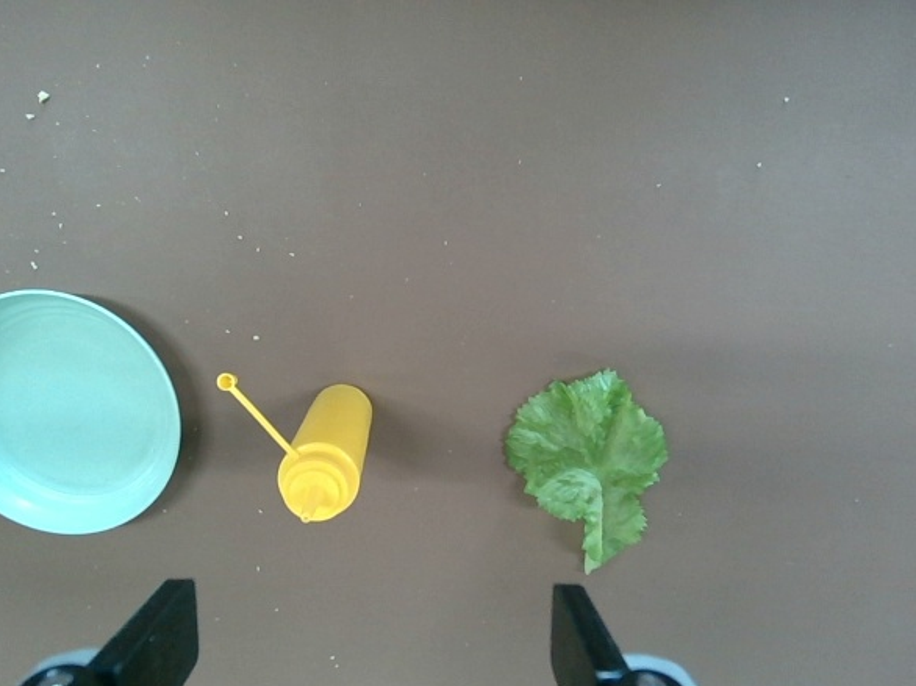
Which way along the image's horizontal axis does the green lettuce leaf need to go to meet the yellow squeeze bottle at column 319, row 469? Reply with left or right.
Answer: left
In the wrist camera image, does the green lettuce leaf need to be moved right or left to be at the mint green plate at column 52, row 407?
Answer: left
